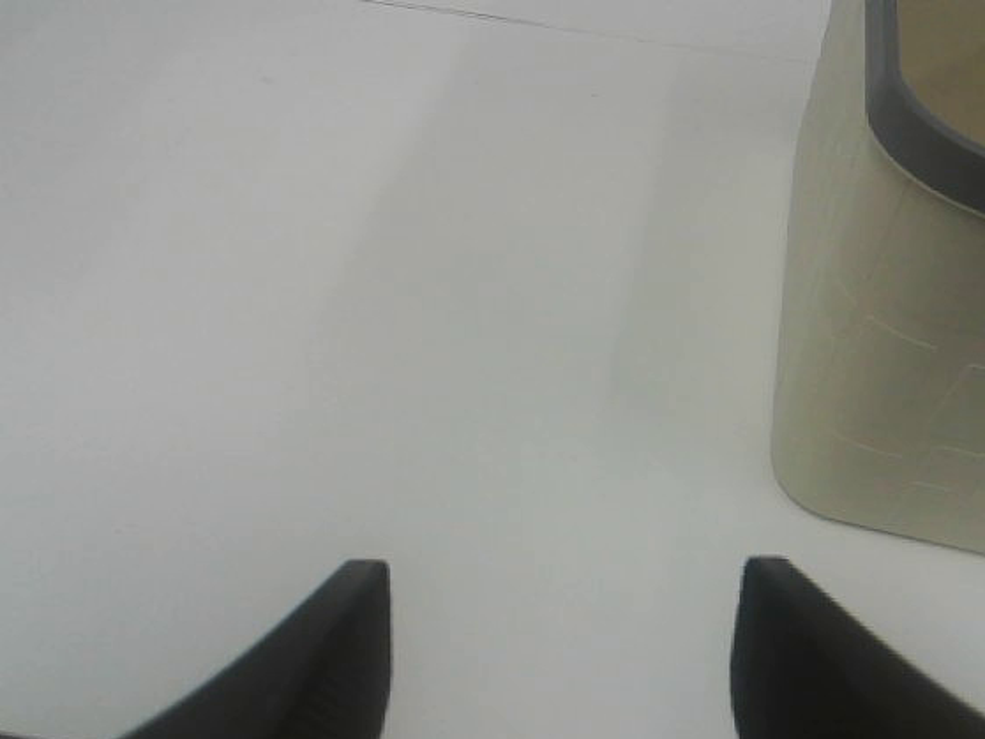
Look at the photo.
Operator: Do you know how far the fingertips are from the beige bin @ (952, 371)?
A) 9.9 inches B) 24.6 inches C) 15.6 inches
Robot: A
